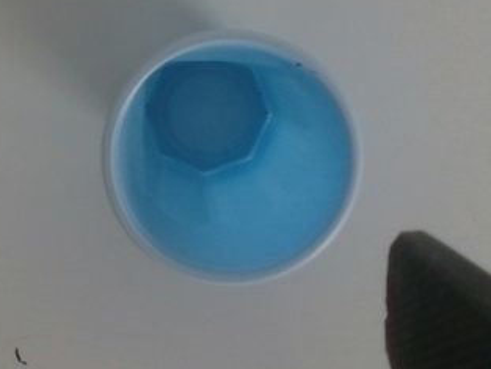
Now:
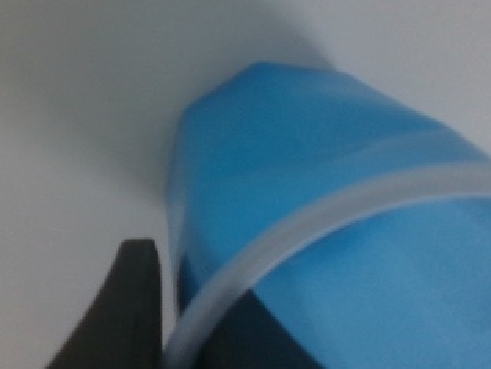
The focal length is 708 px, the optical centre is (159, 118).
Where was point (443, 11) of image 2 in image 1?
[318, 50]
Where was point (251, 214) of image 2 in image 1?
[201, 157]
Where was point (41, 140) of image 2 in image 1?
[81, 105]
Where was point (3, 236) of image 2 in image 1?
[50, 166]
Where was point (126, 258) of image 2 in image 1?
on the gripper
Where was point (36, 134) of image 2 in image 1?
[78, 101]
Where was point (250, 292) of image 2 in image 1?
on the gripper
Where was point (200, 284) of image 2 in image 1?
on the gripper
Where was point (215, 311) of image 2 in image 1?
on the gripper
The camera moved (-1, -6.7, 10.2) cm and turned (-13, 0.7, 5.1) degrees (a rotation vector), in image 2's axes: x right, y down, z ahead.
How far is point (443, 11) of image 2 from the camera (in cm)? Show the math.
In image 1: (318, 50)
Lens distortion: small
Corrected for the turn = (318, 50) rotated by (13, -0.7, -5.1) degrees = (303, -133)
Shift in y = -133 - 11 = -144 px
Pixels from centre = -133 - 118 = -251 px
Depth = (focal length × move down - pixels from centre × move ahead) / shift = (708 × (-6.7) - (-251) × 10.2) / (-144) = (-4743.6 - (-2560.2)) / (-144) = -2183.4 / (-144) = 15.2 cm
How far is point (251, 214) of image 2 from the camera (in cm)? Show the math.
In image 1: (201, 157)
Lens distortion: small
Corrected for the turn = (201, 157) rotated by (13, -0.7, -5.1) degrees = (189, -8)
Shift in y = -8 - 214 = -222 px
Pixels from centre = -8 - 118 = -126 px
Depth = (focal length × move down - pixels from centre × move ahead) / shift = (708 × (-6.7) - (-126) × 10.2) / (-222) = (-4743.6 - (-1285.2)) / (-222) = -3458.4 / (-222) = 15.6 cm
